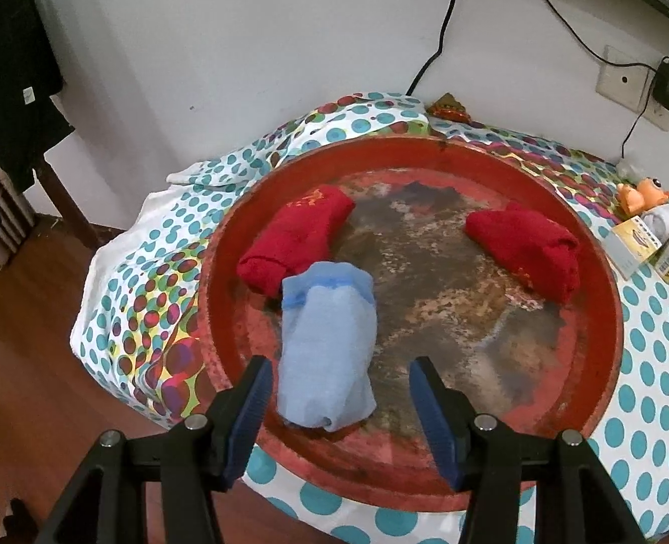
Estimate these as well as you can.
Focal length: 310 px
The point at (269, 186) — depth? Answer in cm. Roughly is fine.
The range from the camera to the point at (269, 186) is 27 centimeters.
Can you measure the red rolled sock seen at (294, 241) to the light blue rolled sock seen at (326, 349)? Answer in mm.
From the red rolled sock seen at (294, 241) to the light blue rolled sock seen at (326, 349) it is 79 millimeters.
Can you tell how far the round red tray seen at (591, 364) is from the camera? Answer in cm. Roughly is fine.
Relative to the camera, the round red tray seen at (591, 364) sits at a depth of 16 centimeters.
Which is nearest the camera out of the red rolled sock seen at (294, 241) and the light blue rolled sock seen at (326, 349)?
Measured from the camera, the closer of the red rolled sock seen at (294, 241) and the light blue rolled sock seen at (326, 349) is the light blue rolled sock.
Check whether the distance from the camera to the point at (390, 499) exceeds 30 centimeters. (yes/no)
No
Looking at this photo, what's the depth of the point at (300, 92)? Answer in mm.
The distance from the camera to the point at (300, 92) is 465 millimeters.
